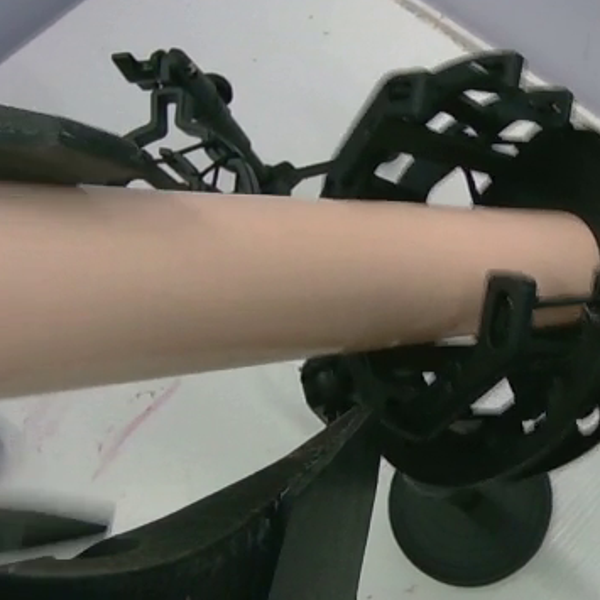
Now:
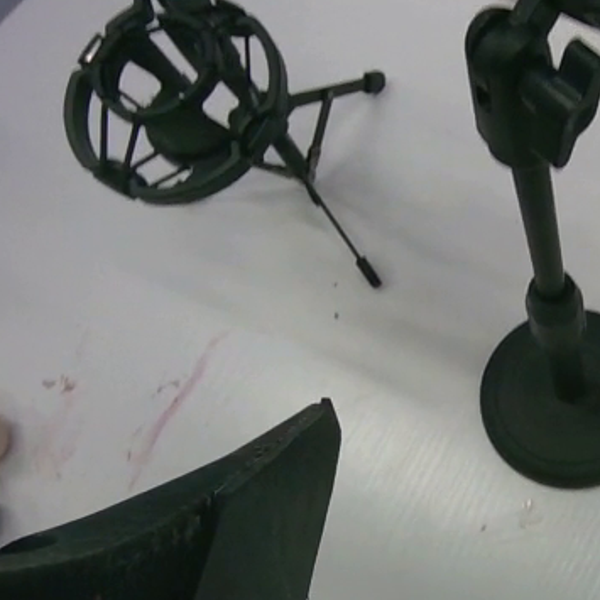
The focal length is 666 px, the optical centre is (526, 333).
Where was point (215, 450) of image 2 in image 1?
[171, 464]
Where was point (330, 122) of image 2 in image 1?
hidden
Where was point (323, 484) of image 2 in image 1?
on the gripper
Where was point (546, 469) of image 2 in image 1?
[437, 566]
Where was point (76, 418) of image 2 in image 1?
[64, 403]
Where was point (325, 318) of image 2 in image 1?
[290, 369]
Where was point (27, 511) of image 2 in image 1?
[8, 475]
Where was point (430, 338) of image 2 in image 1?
hidden
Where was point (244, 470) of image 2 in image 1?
on the gripper
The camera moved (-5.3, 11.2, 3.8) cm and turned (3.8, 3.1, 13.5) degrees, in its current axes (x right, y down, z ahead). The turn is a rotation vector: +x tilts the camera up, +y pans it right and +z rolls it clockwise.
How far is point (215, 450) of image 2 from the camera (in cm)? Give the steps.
Match in image 1: (171, 464)
Lens distortion: small
Without the rotation = (171, 464) rotated by (-3.8, -3.1, -13.5) degrees = (164, 603)
Disparity in y = 603 − 450 = 153 px
Pixels from centre = 603 − 333 = 270 px
Depth = (focal length × move down − pixels from centre × move ahead) / disparity = (666 × 11.2 − 270 × 3.8) / 153 = (7459.2 − 1026) / 153 = 6433.2 / 153 = 42.0 cm
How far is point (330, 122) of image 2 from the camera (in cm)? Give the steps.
Match in image 1: hidden, so can't triangulate
Depth ≈ 50.5 cm
